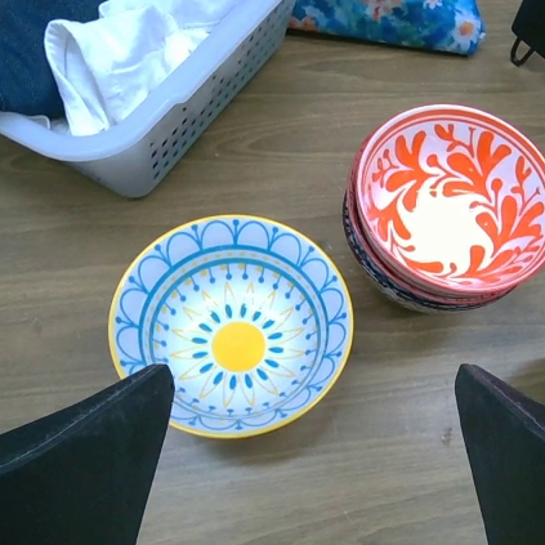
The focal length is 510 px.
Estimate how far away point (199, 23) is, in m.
0.290
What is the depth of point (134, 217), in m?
0.351
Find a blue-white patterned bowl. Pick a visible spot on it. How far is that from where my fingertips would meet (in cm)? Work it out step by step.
Where the fingertips would meet: pixel (312, 379), depth ≈ 14.9 cm
Blue-white patterned bowl: pixel (232, 299), depth ≈ 30.6 cm
Ahead = object depth − fingertip depth = 30.6 − 14.9 = 15.7 cm
Right of the fingertips ≈ -5.5 cm
Down from the fingertips ≈ -2.8 cm
Straight-line distance = √(ahead² + right² + down²) = √(15.7² + (-5.5)² + (-2.8)²) = 16.9 cm
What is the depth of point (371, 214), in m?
0.284
